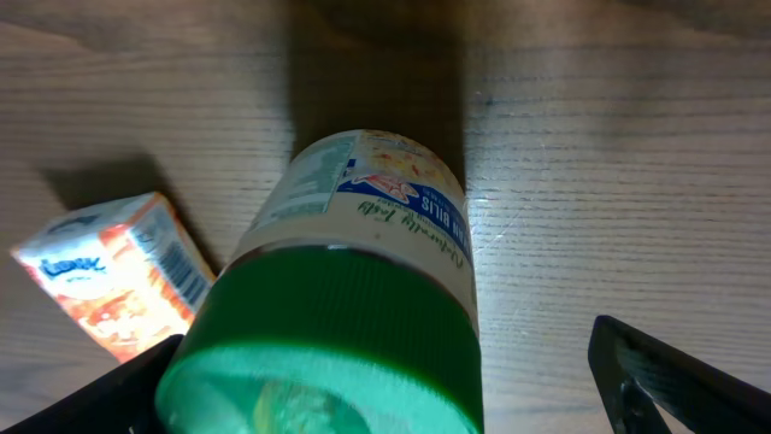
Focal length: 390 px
The barcode, relative to the gripper: left side or right side?
=> left
Give the two-axis move, ignoring depth, that centers the gripper on the green cap. In metres, please. Number only. Use signs: + is right and up.
=> [-0.008, 0.027]
Along the approach direction, how far is the barcode past the fingertips, in metres? Number only.
=> 0.058
Compute the depth of the green cap in camera coordinates. In metres, please. Number only.
=> 0.062
